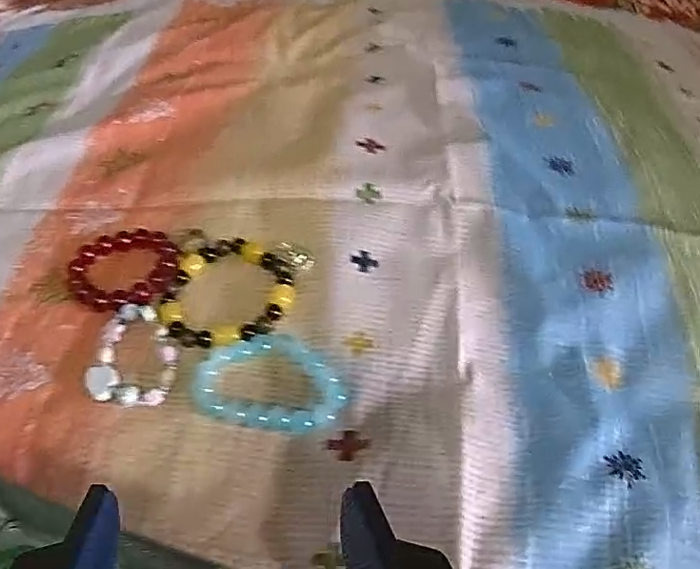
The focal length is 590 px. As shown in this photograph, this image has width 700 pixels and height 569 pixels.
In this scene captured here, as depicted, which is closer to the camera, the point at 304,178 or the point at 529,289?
the point at 529,289

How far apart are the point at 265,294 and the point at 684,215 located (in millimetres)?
312

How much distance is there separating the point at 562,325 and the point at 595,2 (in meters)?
0.575

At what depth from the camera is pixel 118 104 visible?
1.619ft

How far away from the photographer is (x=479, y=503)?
9.61 inches

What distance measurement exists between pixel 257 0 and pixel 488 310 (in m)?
0.513

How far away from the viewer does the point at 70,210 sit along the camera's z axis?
1.295 feet

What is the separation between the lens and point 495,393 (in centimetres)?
28.7

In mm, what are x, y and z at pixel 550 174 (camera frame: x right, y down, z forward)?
(146, -81, 404)

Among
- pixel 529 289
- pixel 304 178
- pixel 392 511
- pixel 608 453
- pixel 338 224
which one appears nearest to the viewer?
pixel 392 511

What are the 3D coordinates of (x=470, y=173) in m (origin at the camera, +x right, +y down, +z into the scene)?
(0.085, -0.077, 0.398)

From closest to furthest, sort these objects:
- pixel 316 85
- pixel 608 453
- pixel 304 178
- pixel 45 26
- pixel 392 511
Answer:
pixel 392 511 < pixel 608 453 < pixel 304 178 < pixel 316 85 < pixel 45 26

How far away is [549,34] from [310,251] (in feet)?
1.428

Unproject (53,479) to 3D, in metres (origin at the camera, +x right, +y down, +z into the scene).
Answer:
(-0.145, 0.095, 0.251)

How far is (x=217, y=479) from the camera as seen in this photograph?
25.4 centimetres

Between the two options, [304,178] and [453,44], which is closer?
[304,178]

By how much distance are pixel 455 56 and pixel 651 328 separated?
33.2cm

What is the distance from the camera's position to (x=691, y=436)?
27.0cm

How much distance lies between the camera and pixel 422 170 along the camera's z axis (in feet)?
1.310

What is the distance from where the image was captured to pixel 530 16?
2.045ft

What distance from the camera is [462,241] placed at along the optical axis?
1.171 feet

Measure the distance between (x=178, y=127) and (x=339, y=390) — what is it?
0.936ft

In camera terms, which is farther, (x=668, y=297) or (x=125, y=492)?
(x=668, y=297)
